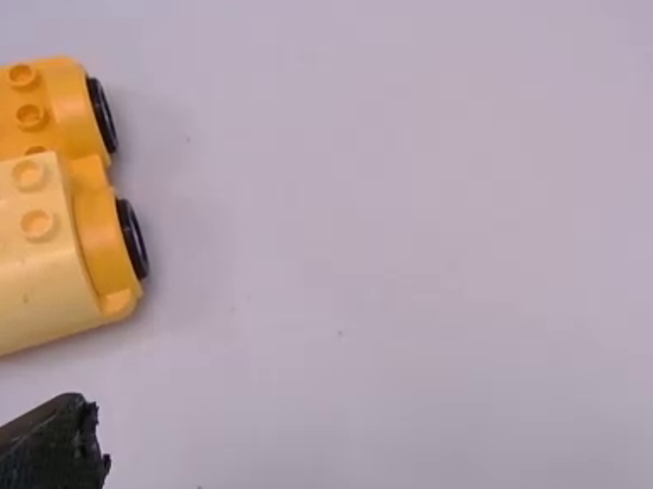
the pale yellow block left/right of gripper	left
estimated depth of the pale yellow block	18 cm
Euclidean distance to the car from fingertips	14 cm
